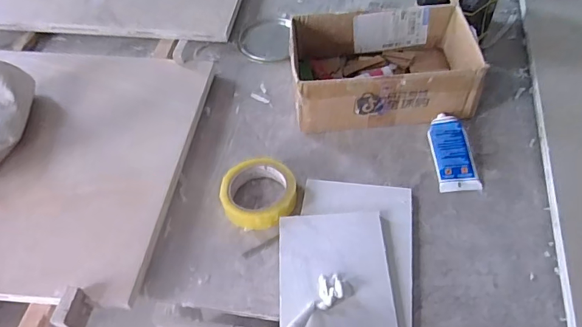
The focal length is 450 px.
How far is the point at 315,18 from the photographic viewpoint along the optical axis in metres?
0.732

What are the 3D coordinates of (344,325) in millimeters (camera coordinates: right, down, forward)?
(62, 185, 519)

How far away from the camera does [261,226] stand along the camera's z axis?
60.9cm

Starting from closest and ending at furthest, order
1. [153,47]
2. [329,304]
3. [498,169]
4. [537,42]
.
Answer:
[329,304] < [498,169] < [537,42] < [153,47]

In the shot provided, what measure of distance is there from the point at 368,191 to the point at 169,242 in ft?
0.911

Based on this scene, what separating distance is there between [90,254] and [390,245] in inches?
14.69

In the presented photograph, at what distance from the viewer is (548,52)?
0.738 m

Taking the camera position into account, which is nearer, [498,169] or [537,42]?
[498,169]

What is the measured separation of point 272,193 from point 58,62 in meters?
0.474

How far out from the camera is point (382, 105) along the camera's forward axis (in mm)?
676

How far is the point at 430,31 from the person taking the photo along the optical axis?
0.774m

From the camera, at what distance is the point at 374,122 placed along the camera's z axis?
2.318 feet

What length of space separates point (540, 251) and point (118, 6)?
84.6 centimetres

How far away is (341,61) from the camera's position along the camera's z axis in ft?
2.566

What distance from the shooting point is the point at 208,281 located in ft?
1.903

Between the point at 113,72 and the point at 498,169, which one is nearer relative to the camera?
the point at 498,169

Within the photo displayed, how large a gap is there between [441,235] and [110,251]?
42.2 centimetres

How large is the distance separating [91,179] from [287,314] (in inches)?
13.09

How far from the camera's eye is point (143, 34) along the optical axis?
860mm

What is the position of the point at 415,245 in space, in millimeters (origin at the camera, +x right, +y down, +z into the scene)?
(165, 110, 595)

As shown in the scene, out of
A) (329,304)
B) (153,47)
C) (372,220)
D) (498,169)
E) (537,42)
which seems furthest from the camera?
(153,47)

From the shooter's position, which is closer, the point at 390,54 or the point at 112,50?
the point at 390,54

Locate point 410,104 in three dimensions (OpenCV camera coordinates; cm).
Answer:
(18.3, -9.1, 68.0)
